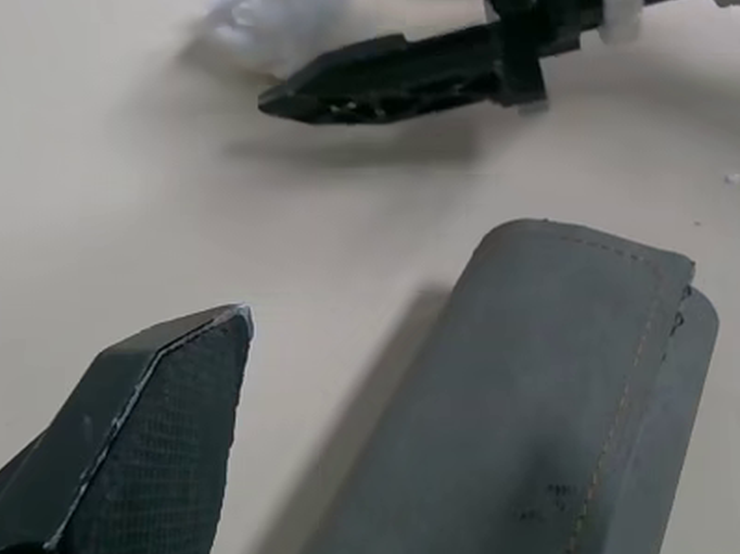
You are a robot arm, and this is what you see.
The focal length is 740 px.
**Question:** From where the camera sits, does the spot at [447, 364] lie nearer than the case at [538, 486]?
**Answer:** No.

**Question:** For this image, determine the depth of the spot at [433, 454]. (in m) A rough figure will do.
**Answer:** About 0.14 metres.

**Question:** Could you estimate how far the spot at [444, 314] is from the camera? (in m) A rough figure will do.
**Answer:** About 0.17 metres.

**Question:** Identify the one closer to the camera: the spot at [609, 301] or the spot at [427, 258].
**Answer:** The spot at [609, 301].

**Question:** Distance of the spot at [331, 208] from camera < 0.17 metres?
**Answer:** No.

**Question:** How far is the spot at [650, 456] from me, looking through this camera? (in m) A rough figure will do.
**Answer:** About 0.14 metres.

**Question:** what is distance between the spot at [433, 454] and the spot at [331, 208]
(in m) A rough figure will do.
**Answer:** About 0.10 metres.

